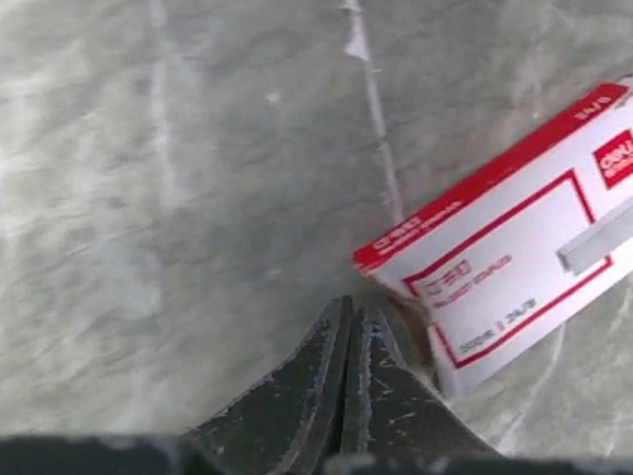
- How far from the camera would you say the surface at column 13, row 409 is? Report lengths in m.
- 0.144 m
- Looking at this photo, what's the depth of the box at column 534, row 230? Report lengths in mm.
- 146 mm
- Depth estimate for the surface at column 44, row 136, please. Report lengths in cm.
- 12.8 cm
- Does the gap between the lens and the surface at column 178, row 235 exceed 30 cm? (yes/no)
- no
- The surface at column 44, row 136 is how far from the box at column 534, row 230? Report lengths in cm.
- 9.5 cm
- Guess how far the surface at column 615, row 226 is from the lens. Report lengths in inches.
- 6.0 in
